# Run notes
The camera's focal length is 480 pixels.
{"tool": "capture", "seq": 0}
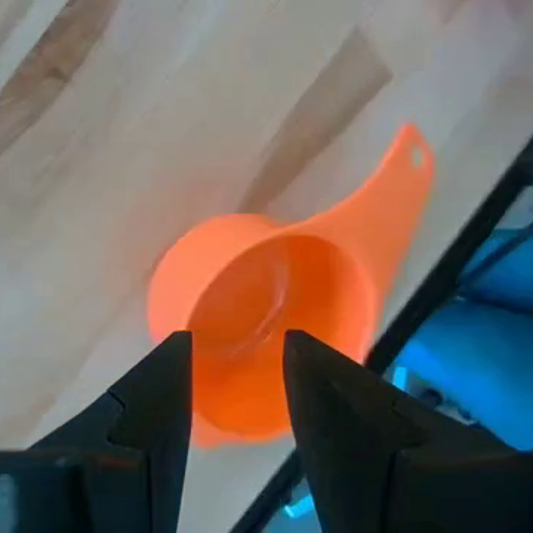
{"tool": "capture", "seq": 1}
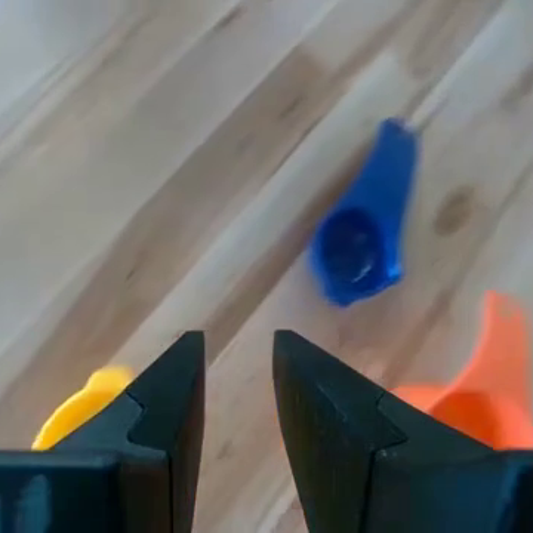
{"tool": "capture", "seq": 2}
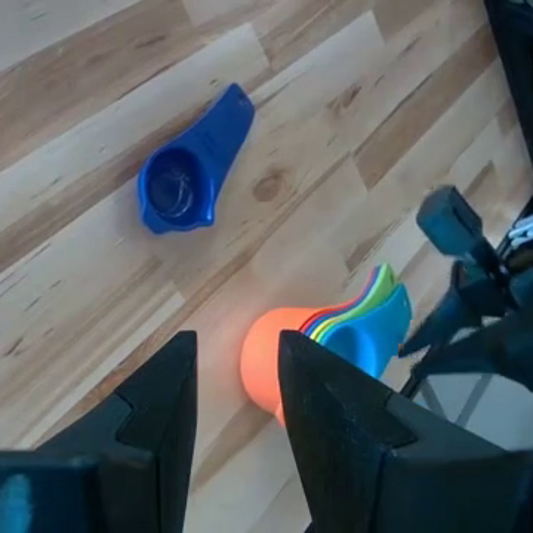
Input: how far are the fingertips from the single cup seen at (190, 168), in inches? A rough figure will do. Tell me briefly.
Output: Around 9 inches, I'd say.
